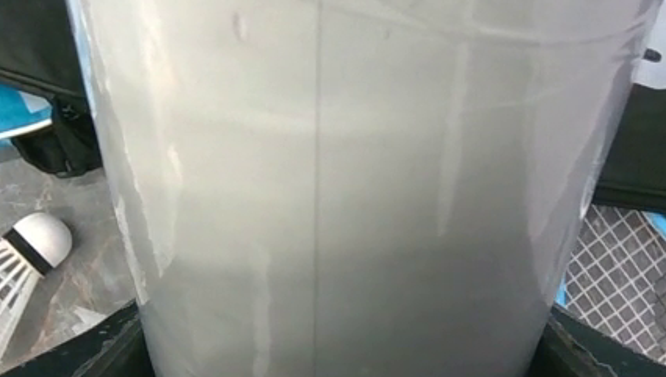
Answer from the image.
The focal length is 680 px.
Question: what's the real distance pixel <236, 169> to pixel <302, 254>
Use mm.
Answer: 11 mm

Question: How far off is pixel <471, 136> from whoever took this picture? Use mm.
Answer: 61 mm

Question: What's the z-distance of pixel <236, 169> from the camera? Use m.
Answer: 0.063 m

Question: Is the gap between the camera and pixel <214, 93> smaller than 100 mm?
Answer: yep

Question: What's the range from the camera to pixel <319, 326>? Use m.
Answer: 0.074 m

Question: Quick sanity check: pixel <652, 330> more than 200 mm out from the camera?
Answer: yep

